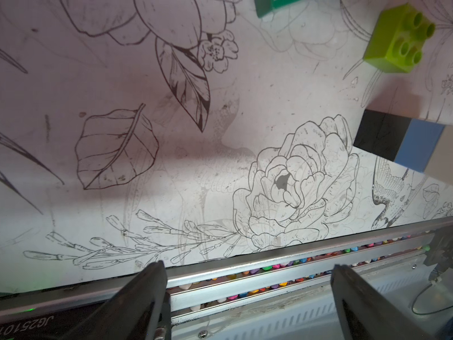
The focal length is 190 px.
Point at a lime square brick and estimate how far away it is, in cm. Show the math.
Location: (401, 32)
Edges: (374, 27), (421, 49)
Apparent size = √((421 - 374)² + (49 - 27)²) = 52 px
Actual size ≈ 3.7 cm
Depth = focal length × actual size / apparent size = 190 × 3.7 / 52 = 13.5 cm
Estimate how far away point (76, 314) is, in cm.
13.8
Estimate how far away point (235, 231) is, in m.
0.17
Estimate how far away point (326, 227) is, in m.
0.21
